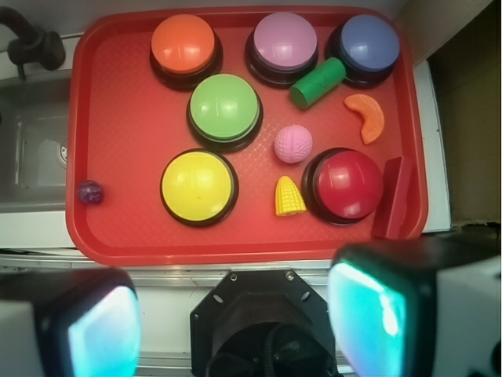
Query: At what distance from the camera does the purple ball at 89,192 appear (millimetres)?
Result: 273 millimetres
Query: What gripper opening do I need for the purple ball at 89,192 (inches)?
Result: 1.0 inches
